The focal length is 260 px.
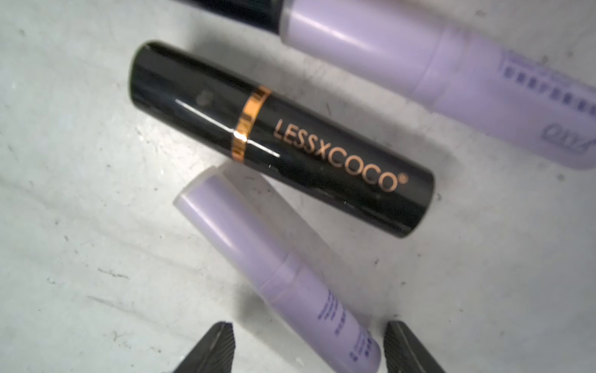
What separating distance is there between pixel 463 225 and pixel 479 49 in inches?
1.89

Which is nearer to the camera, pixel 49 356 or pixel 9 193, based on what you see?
pixel 9 193

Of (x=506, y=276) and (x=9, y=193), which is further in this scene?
(x=9, y=193)

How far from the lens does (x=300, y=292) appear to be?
81 mm

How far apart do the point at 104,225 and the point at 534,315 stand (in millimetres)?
157

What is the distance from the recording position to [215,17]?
75 mm

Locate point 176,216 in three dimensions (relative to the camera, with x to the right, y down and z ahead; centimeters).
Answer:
(-4.4, 1.0, 9.5)

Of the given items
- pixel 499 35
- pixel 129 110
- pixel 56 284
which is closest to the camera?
pixel 499 35

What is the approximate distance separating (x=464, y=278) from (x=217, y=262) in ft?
0.286

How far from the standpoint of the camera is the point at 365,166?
0.065 m

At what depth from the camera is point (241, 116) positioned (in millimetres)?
66

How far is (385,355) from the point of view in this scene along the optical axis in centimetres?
9.6

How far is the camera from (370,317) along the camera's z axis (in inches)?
3.72

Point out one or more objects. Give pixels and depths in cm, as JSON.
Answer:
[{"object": "lavender lipstick", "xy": [269, 273], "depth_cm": 7.9}]

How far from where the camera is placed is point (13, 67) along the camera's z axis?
8.9cm

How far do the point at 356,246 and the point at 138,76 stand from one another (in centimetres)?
7.8

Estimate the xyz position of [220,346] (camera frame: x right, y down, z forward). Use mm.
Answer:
(-23, 45, 79)

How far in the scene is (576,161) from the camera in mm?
61
